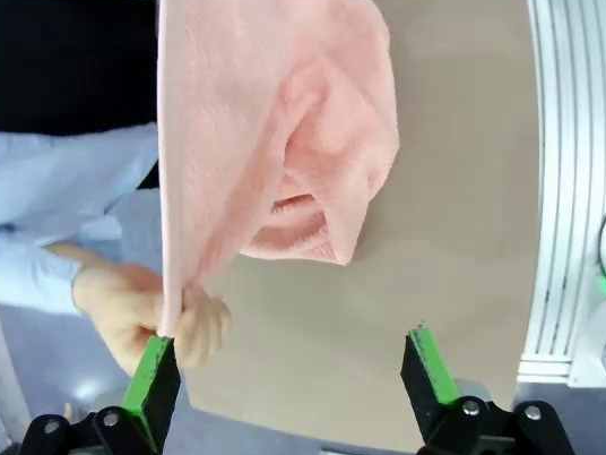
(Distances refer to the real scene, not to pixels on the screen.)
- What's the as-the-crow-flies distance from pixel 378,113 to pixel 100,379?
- Roughly 240.1 centimeters
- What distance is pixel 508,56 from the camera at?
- Roughly 45.9 centimeters
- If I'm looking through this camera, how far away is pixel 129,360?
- Roughly 28.0 centimeters
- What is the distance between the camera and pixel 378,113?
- Roughly 48.9 centimeters
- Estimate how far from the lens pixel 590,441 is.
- Roughly 130.3 centimeters
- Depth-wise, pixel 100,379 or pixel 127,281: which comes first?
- Pixel 127,281
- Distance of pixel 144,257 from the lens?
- Roughly 185.5 centimeters
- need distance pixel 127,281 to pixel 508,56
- Roughly 51.4 centimeters
